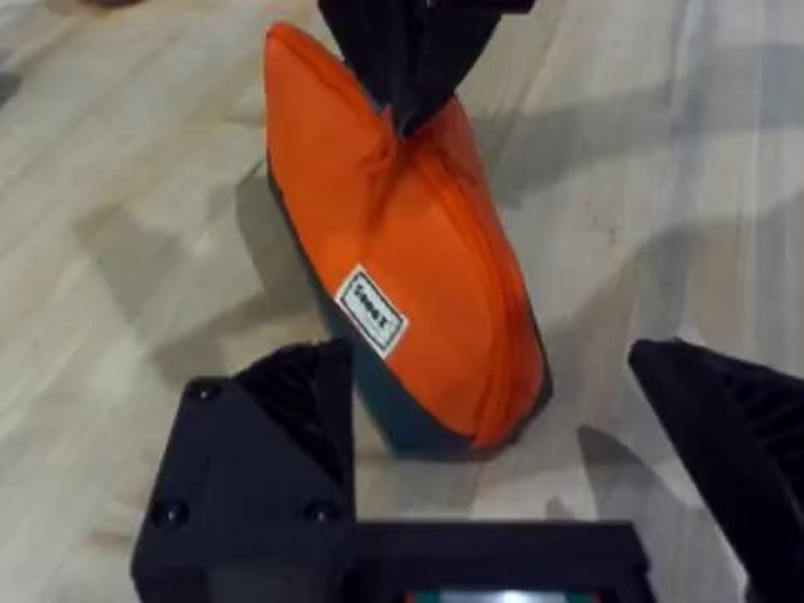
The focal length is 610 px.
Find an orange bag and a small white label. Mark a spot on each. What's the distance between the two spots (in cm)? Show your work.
Orange bag: pixel (381, 193), depth ≈ 23.6 cm
Small white label: pixel (369, 309), depth ≈ 24.9 cm
Gap in the image plane ≈ 4.5 cm
Depth gap = 24.9 - 23.6 = 1.3 cm
Distance = sqrt(gap in the image plane^2 + depth gap^2) = sqrt(4.5^2 + 1.3^2) = 4.7 cm
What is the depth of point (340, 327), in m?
0.279
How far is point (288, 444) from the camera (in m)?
0.121
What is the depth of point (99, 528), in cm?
24.1
